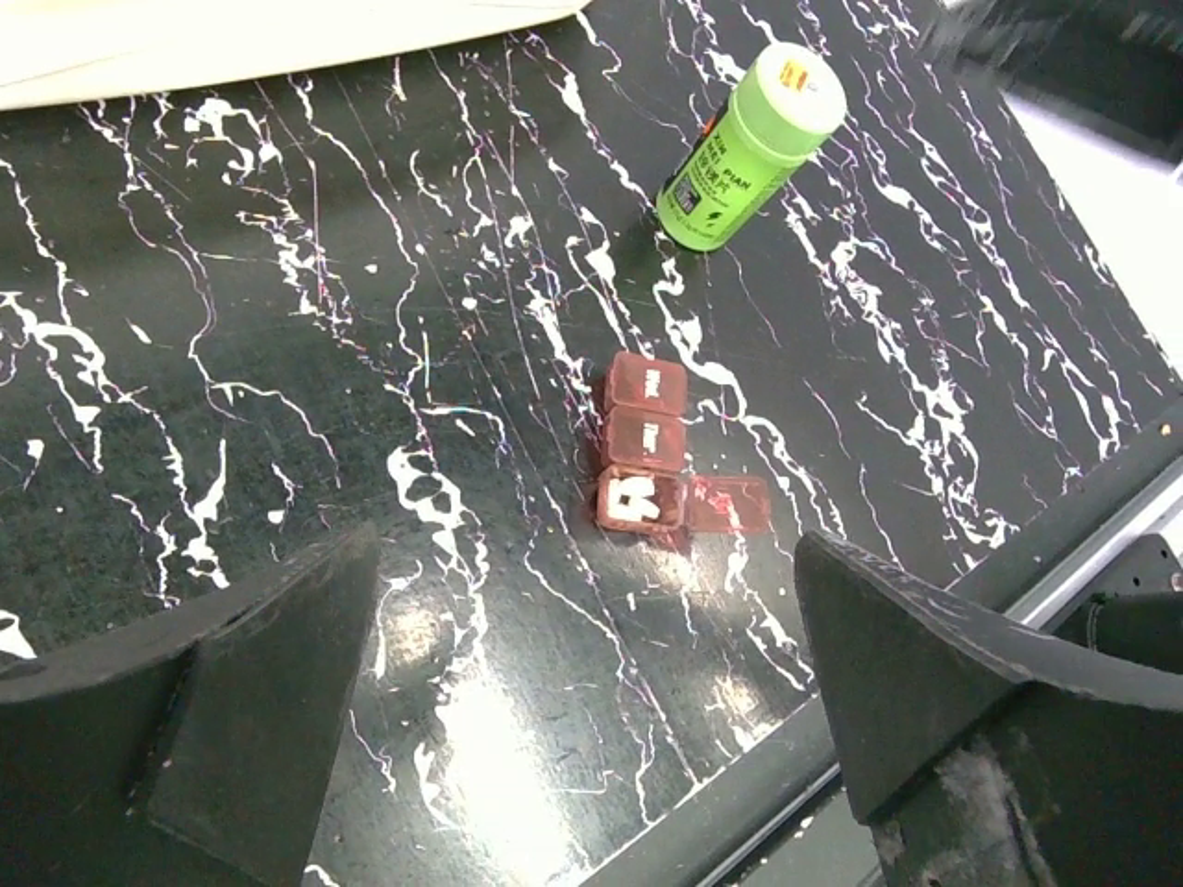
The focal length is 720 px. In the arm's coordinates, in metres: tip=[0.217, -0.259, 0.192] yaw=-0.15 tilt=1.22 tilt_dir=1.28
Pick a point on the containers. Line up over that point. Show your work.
Containers: pixel (646, 435)
Where the gripper would land: (433, 621)
Gap right in the image ≈ 0.088 m
Gap up in the image ≈ 0.089 m
Image right, in the arm's axes = (cos(yaw), sin(yaw)) = (cos(-0.15), sin(-0.15)) = (0.989, -0.149)
Image up, in the arm's axes = (-sin(yaw), cos(yaw)) = (0.149, 0.989)
Move = gap right × image right + gap up × image up = 0.088 × (0.989, -0.149) + 0.089 × (0.149, 0.989) = (0.100, 0.075) m
Goal = tip + move = (0.217, -0.259) + (0.100, 0.075) = (0.317, -0.184) m
Distance to move = √(0.100² + 0.075²) = 0.125 m
Already lined up (within 0.02 m)? 0.125 ≥ 0.02, so no
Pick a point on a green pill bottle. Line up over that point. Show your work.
Green pill bottle: pixel (749, 150)
Where the gripper would land: (433, 621)
Gap right in the image ≈ 0.115 m
Gap up in the image ≈ 0.218 m
Image right, in the arm's axes = (cos(yaw), sin(yaw)) = (cos(-0.15), sin(-0.15)) = (0.989, -0.149)
Image up, in the arm's axes = (-sin(yaw), cos(yaw)) = (0.149, 0.989)
Move = gap right × image right + gap up × image up = 0.115 × (0.989, -0.149) + 0.218 × (0.149, 0.989) = (0.146, 0.198) m
Goal = tip + move = (0.217, -0.259) + (0.146, 0.198) = (0.363, -0.061) m
Distance to move = √(0.146² + 0.198²) = 0.246 m
Already lined up (within 0.02 m)? 0.246 ≥ 0.02, so no
